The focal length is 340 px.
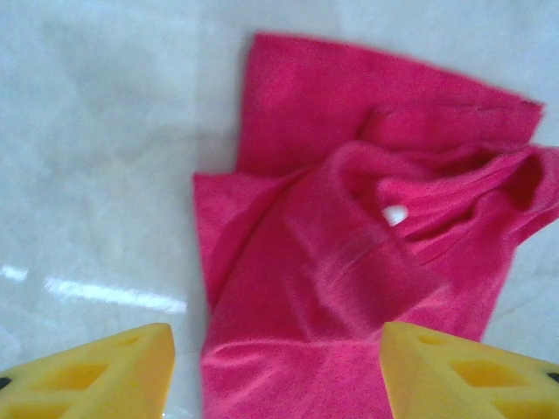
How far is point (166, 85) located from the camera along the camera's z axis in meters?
0.14

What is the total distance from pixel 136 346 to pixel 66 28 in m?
0.11

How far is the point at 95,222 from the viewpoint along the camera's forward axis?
14.2 centimetres

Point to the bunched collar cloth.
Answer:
(349,262)

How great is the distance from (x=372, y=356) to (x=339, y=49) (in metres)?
0.18

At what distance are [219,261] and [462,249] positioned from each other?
0.15m

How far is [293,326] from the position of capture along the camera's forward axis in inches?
5.58

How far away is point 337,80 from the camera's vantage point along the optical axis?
0.16 metres

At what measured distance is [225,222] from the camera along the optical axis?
0.493 ft

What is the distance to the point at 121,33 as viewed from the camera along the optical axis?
0.12 meters

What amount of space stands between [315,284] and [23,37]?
0.446 ft

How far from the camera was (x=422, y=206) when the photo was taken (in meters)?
0.18

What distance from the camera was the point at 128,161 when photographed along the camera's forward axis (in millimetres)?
140

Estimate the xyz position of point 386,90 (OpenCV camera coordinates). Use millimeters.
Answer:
(53, -59, 172)

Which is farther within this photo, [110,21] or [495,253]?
[495,253]

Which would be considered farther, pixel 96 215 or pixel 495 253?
pixel 495 253

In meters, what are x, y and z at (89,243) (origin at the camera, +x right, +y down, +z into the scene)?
(-0.081, 0.015, 0.144)
